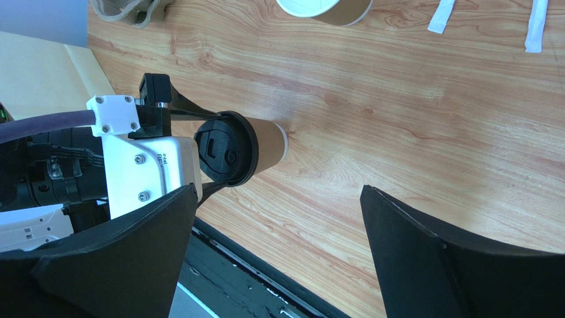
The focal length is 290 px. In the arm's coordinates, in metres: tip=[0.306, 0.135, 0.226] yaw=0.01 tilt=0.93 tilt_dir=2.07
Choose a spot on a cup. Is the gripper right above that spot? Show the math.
Cup: pixel (348, 16)
Where the gripper would land: (378, 157)
Offset right in the picture ≈ -0.023 m
Offset up in the picture ≈ 0.148 m
Picture right, in the arm's axes = (cos(yaw), sin(yaw)) = (cos(0.01), sin(0.01)) = (1.000, 0.010)
Picture up, in the arm's axes = (-sin(yaw), cos(yaw)) = (-0.010, 1.000)
Move = offset right · picture right + offset up · picture up = -0.023 · (1.000, 0.010) + 0.148 · (-0.010, 1.000) = (-0.024, 0.148) m
New position = tip + move = (0.306, 0.135) + (-0.024, 0.148) = (0.282, 0.283) m
Length of the move = √((-0.024)² + 0.148²) = 0.150 m
Lined up (within 0.02 m)? 0.150 ≥ 0.02, so no
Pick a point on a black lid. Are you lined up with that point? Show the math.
Black lid: pixel (224, 137)
Where the gripper would land: (378, 157)
Offset right in the picture ≈ -0.141 m
Offset up in the picture ≈ 0.024 m
Picture right, in the arm's axes = (cos(yaw), sin(yaw)) = (cos(0.01), sin(0.01)) = (1.000, 0.010)
Picture up, in the arm's axes = (-sin(yaw), cos(yaw)) = (-0.010, 1.000)
Move = offset right · picture right + offset up · picture up = -0.141 · (1.000, 0.010) + 0.024 · (-0.010, 1.000) = (-0.141, 0.023) m
New position = tip + move = (0.306, 0.135) + (-0.141, 0.023) = (0.165, 0.158) m
Length of the move = √((-0.141)² + 0.023²) = 0.143 m
Lined up (within 0.02 m)? 0.143 ≥ 0.02, so no
